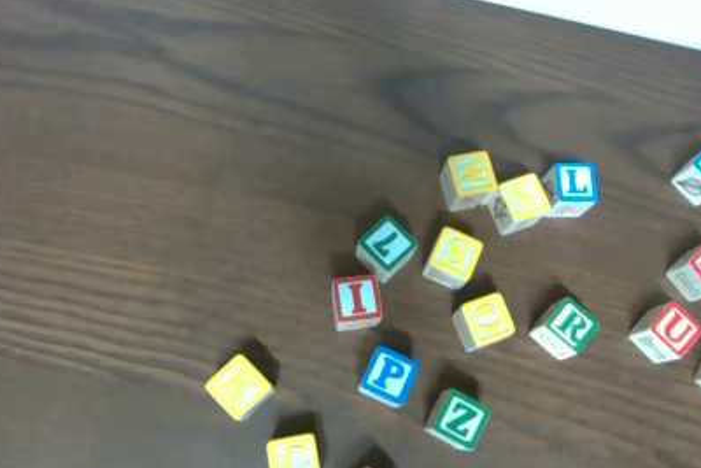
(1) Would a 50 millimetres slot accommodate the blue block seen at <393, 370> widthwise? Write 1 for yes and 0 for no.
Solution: 1
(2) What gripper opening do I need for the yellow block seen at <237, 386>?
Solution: 32 millimetres
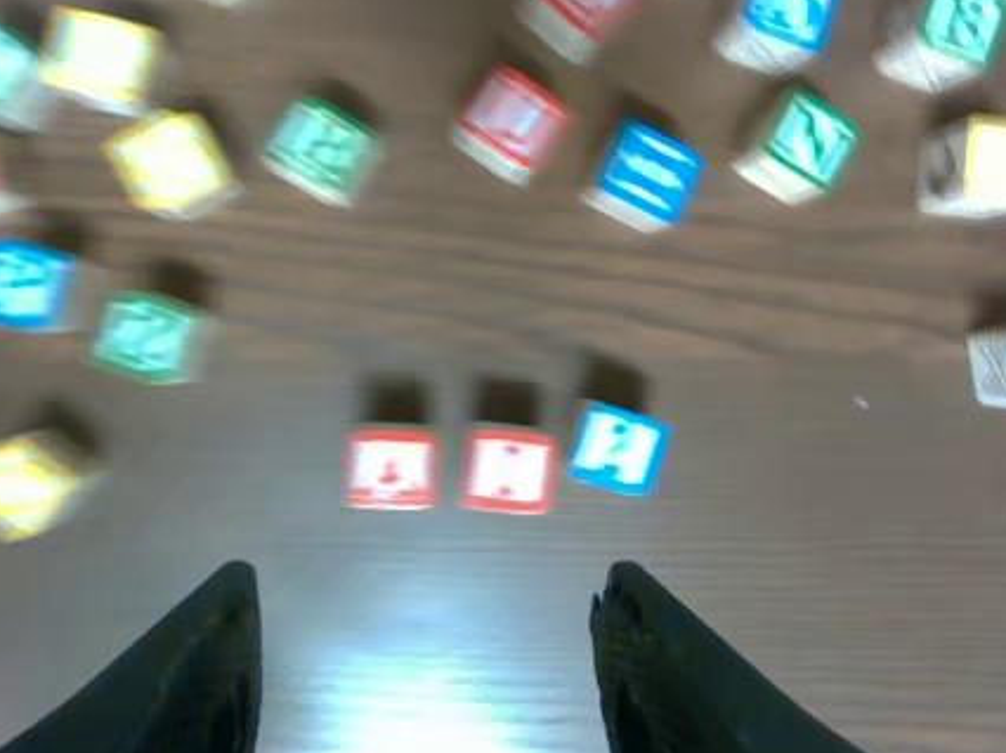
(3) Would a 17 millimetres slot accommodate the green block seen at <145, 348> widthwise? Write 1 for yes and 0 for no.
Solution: 0
